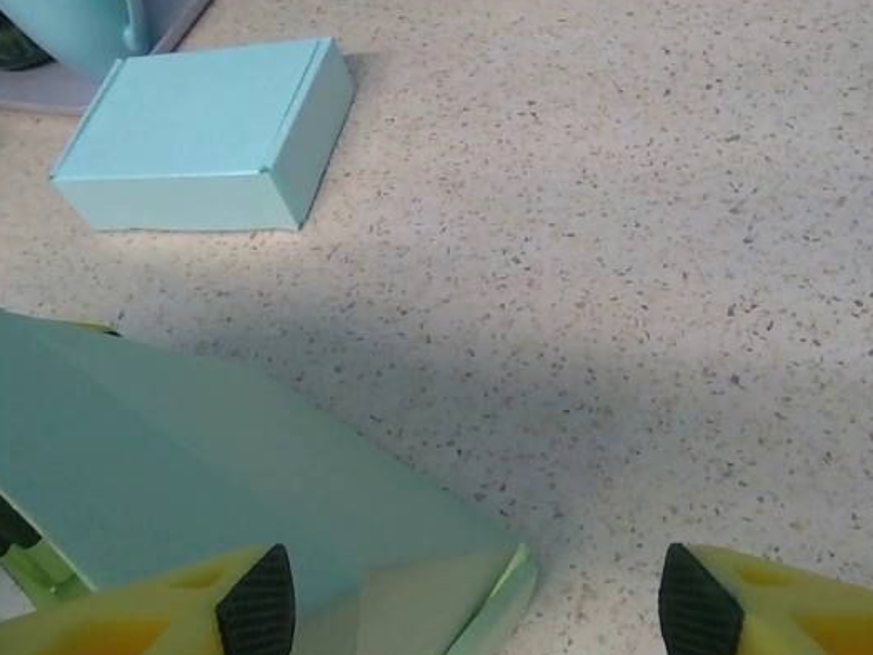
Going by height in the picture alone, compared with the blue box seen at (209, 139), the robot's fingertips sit lower.
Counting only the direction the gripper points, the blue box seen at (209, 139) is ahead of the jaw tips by 28.9 centimetres.
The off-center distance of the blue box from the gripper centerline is 14.0 centimetres left.
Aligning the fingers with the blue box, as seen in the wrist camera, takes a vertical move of 1.3 centimetres up.
